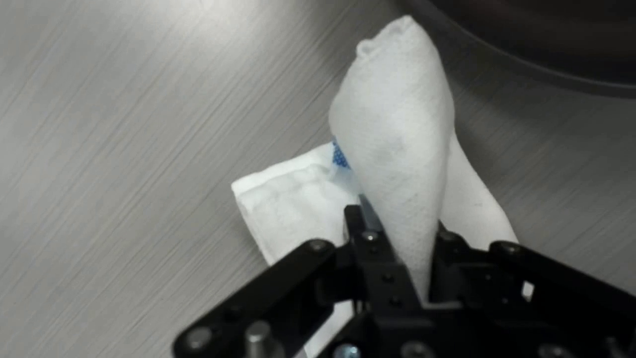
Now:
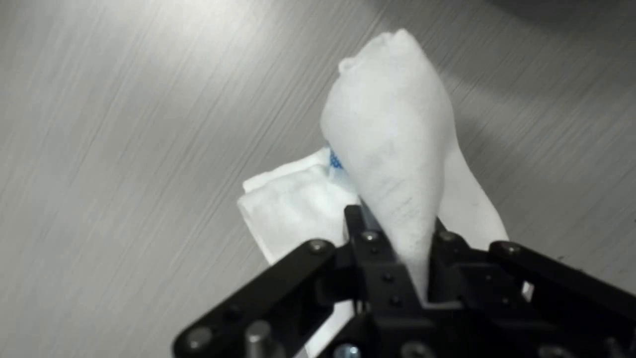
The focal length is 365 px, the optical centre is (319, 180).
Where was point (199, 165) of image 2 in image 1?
[118, 160]
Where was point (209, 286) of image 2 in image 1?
[112, 299]
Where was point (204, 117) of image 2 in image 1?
[131, 108]
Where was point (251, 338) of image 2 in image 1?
on the gripper
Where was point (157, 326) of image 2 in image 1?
[46, 338]
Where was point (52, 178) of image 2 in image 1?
out of view
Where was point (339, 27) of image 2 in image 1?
[288, 32]
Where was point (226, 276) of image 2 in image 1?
[132, 290]
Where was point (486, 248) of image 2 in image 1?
on the gripper
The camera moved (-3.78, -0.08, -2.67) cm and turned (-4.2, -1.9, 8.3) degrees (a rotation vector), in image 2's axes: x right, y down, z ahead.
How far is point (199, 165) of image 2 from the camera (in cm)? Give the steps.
Match in image 1: (118, 160)
Lens distortion: small
Without the rotation = (118, 160) rotated by (4.2, 1.9, -8.3) degrees = (130, 162)
Disparity in x = 130 − 199 = -69 px
Pixels from centre = 130 − 319 = -189 px
Depth = (focal length × move right − pixels from centre × move ahead) / disparity = (365 × (-3.78) − (-189) × (-2.67)) / (-69) = (-1379.7 − 504.63) / (-69) = -1884.33 / (-69) = 27.3 cm
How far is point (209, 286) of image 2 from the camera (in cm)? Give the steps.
Match in image 1: (112, 299)
Lens distortion: small
Without the rotation = (112, 299) rotated by (4.2, 1.9, -8.3) degrees = (149, 295)
Disparity in x = 149 − 209 = -60 px
Pixels from centre = 149 − 319 = -170 px
Depth = (focal length × move right − pixels from centre × move ahead) / disparity = (365 × (-3.78) − (-170) × (-2.67)) / (-60) = (-1379.7 − 453.9) / (-60) = -1833.6 / (-60) = 30.6 cm
